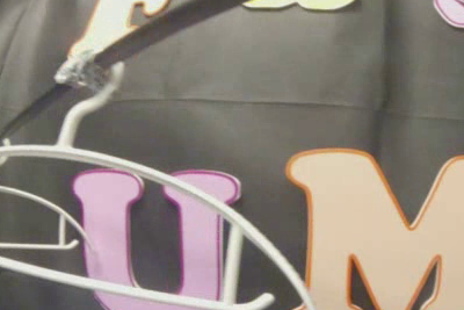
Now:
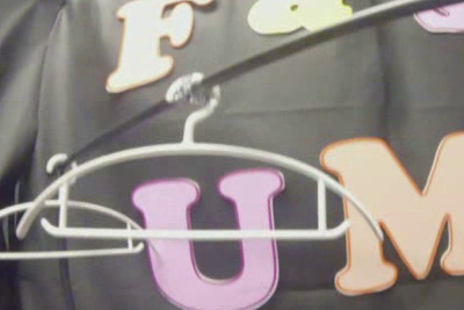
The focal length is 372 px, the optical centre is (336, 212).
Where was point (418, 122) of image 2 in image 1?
[419, 135]
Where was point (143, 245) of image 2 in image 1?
[78, 242]
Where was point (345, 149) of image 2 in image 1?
[320, 159]
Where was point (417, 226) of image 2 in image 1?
[398, 266]
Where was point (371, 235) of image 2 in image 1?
[338, 270]
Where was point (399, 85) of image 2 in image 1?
[404, 85]
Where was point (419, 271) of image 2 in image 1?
out of view
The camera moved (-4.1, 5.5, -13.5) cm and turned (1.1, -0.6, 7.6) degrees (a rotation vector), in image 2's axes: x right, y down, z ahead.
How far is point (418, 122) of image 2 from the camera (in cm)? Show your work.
Same point in image 1: (419, 135)
Lens distortion: too large to triangulate
Estimated depth ~ 68.5 cm
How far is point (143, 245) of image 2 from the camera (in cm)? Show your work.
Same point in image 1: (78, 242)
Lens distortion: too large to triangulate
Estimated depth ~ 65.5 cm
